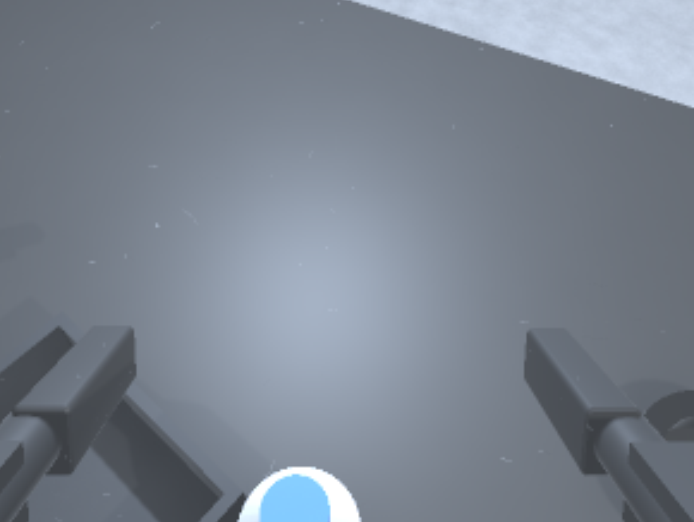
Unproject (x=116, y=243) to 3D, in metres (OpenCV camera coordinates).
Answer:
(-0.187, -0.015, 0.528)

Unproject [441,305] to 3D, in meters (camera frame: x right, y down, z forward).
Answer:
(0.072, 0.033, 0.503)

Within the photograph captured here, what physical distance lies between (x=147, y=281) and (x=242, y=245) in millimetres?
78

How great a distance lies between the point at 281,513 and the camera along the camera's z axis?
288 mm

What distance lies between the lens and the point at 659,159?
1.921 ft

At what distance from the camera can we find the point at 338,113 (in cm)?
60.9

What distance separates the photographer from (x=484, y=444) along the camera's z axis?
44.9cm

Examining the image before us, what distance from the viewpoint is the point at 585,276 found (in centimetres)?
51.8

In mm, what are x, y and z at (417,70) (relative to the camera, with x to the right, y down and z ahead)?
(72, -194, 644)

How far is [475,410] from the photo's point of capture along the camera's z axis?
0.46 metres

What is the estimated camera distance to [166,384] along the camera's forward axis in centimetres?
46.7

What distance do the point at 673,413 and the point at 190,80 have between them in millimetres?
503

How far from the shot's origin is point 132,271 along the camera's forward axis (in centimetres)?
51.4

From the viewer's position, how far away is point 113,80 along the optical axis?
0.63 meters
